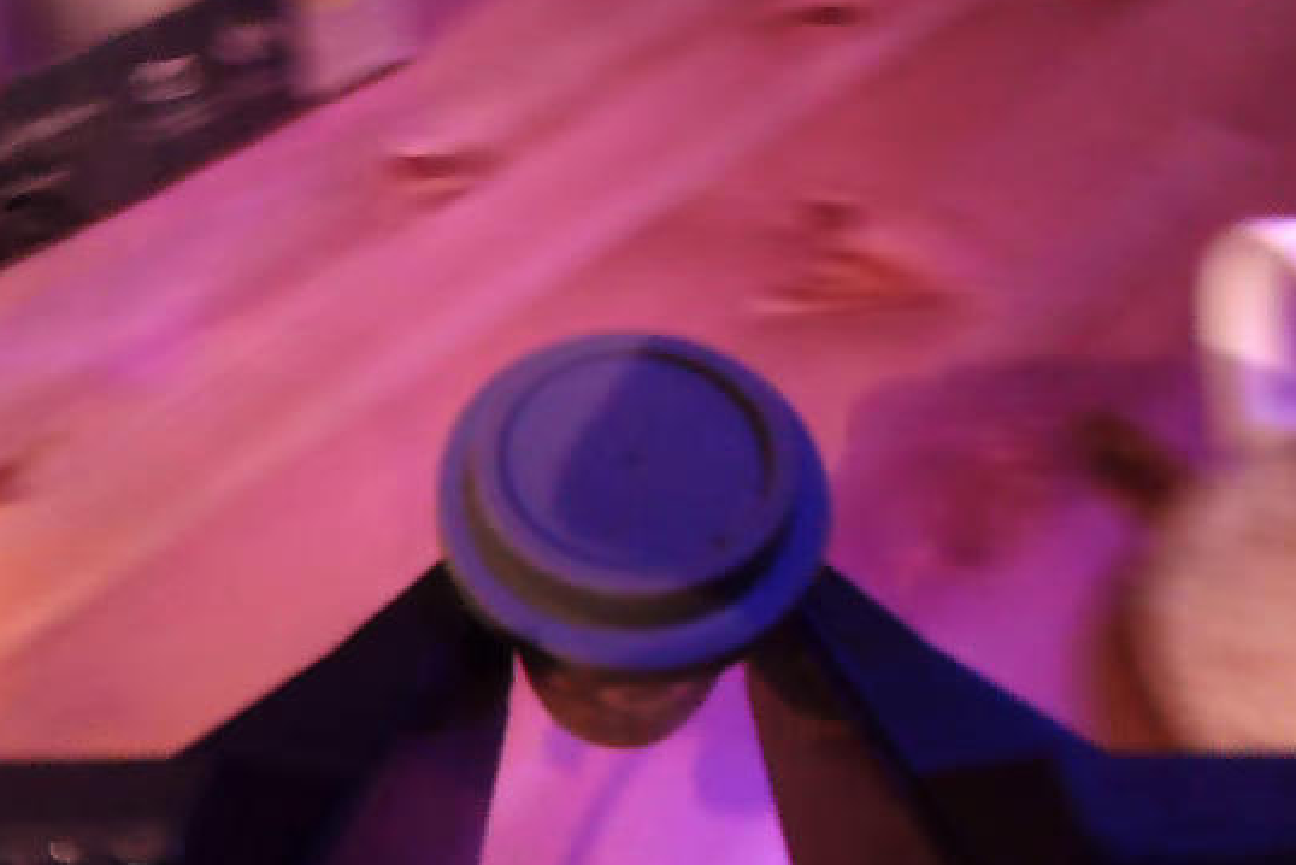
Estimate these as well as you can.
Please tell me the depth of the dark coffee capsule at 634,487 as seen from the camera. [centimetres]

9.2 centimetres.

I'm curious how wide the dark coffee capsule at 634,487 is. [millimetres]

34 millimetres.

